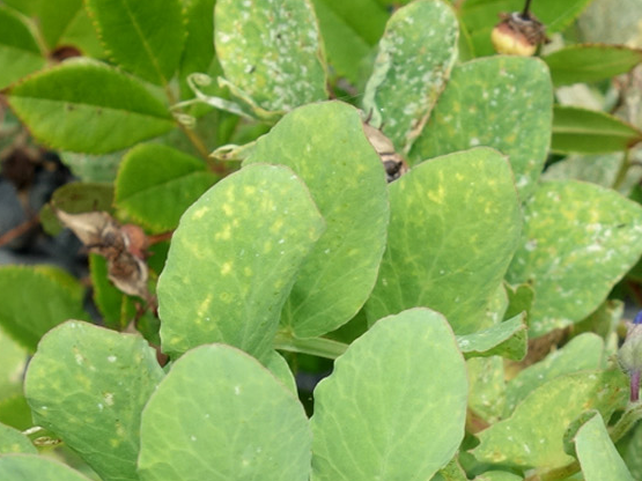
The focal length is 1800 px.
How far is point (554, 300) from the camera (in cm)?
24.4
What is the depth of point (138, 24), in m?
0.269
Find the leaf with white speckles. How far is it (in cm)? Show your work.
Position in the image: (339, 204)
Endpoints: (323, 102), (340, 325)
Apparent size = √((340 − 323)² + (325 − 102)²) = 224 px
Physical size ≈ 2.6 cm
Depth = focal length × physical size / apparent size = 1800 × 2.6 / 224 = 20.9 cm
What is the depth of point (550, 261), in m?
0.245
